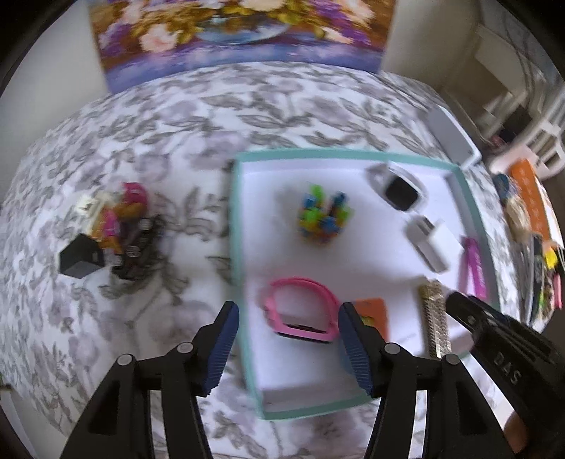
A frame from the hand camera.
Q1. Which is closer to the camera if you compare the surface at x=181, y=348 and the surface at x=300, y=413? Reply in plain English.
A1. the surface at x=181, y=348

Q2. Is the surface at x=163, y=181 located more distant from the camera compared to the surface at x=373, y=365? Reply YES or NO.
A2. YES

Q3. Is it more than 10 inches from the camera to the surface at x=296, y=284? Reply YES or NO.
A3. NO

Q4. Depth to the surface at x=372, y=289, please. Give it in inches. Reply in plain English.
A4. I'd estimate 7.4 inches.

